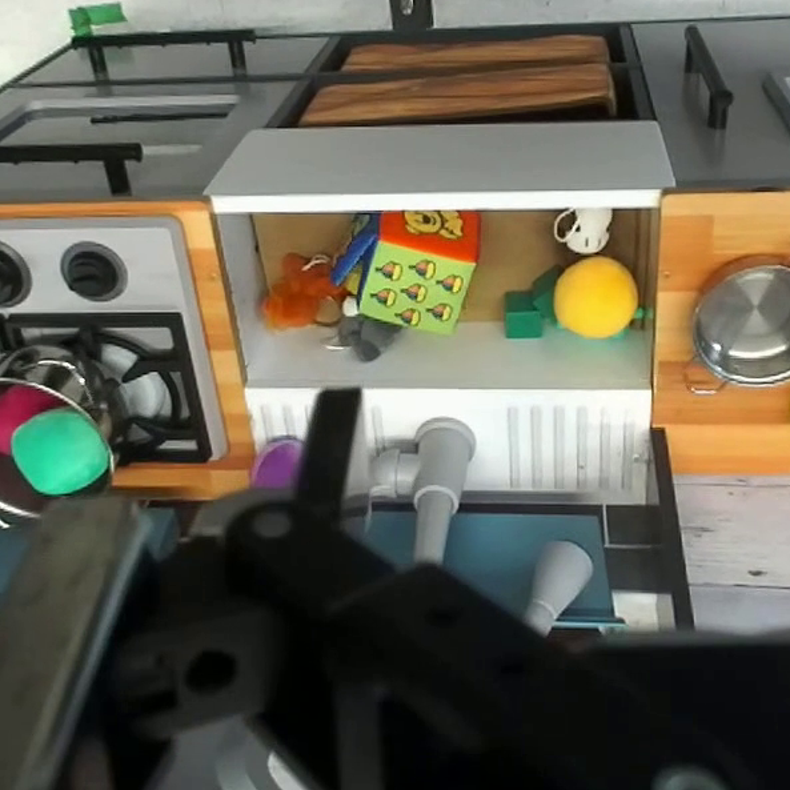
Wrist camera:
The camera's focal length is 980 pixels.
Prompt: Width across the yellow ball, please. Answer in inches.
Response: 3 inches

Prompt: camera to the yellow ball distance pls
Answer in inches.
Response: 31 inches

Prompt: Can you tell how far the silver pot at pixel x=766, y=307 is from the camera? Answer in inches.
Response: 29 inches

